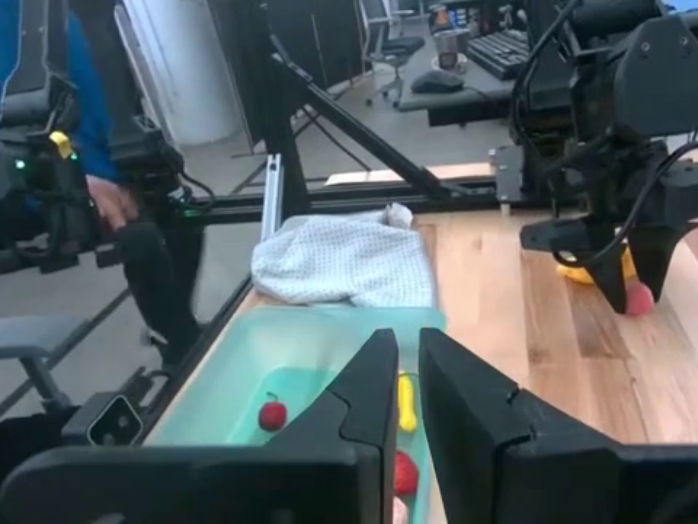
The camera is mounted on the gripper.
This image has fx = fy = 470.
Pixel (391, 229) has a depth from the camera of 0.602 meters.
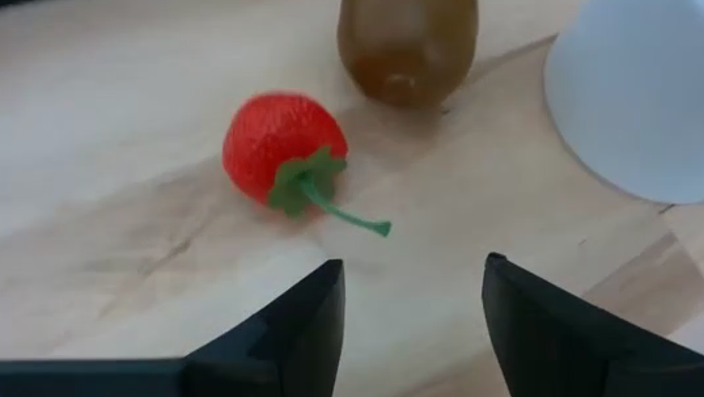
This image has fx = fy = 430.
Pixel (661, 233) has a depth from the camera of 0.162 meters.
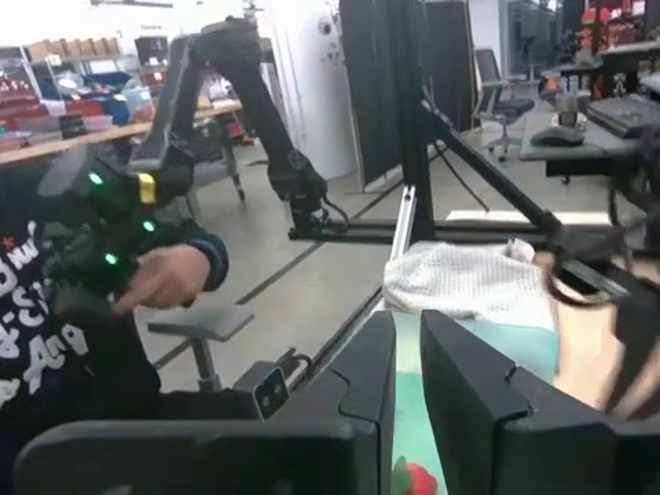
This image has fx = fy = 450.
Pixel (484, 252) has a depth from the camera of 0.624 meters.
